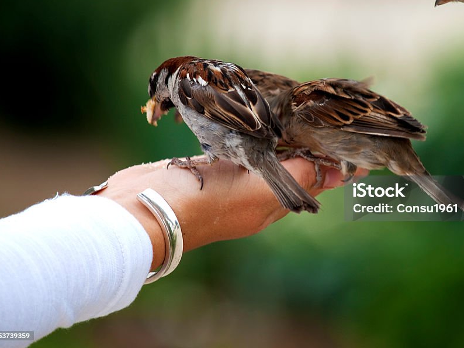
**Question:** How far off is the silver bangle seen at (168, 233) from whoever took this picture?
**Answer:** 22.3 inches

